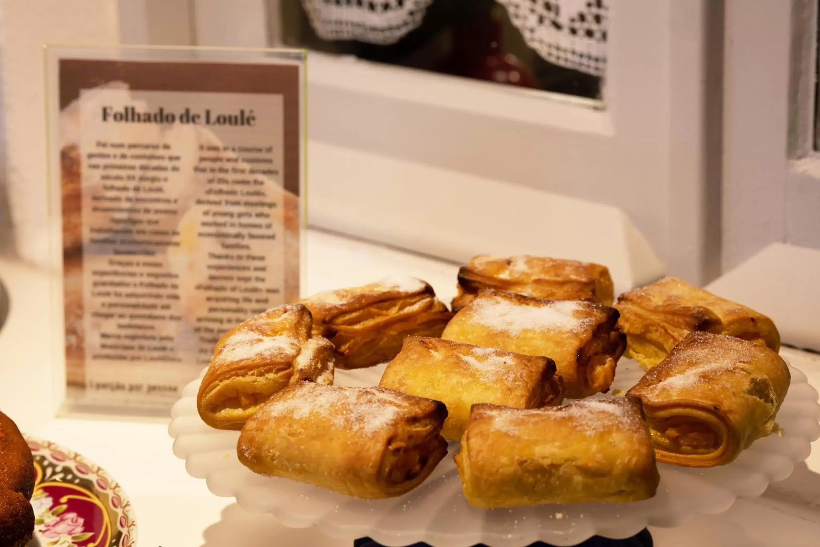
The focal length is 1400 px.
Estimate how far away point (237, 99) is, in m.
0.807
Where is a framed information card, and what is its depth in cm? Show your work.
Position in the image: (169, 209)
Edges: (129, 406), (203, 49)
Size in the image = sqrt((203 - 129)**2 + (406 - 49)**2) = 365 px
Actual size ~ 21.2 cm
Depth = focal length * actual size / size in the image = 1400 * 21.2 / 365 = 81.3 cm
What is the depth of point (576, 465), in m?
0.589
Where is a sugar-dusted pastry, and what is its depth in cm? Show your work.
Position in the image: (346, 438)
Edges: (239, 436), (446, 443)
Size in the image = sqrt((446 - 239)**2 + (443 - 436)**2) = 207 px
Actual size ~ 9.1 cm
Depth = focal length * actual size / size in the image = 1400 * 9.1 / 207 = 61.5 cm
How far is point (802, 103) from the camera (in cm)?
89.2
